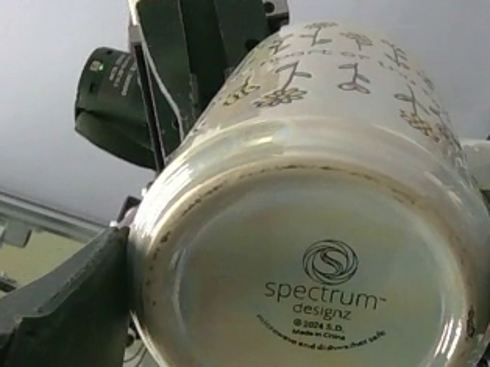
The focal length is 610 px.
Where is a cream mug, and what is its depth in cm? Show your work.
Pixel: (314, 256)
Edges: (184, 141), (478, 355)
Apparent span = sqrt((478 - 184)**2 + (355 - 141)**2) = 364 px
Real span ~ 7.4 cm
Depth = focal length * real span / apparent span = 610 * 7.4 / 364 = 12.4 cm
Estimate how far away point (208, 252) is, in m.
0.118
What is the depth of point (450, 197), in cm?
11.3
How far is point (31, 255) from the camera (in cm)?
88.7
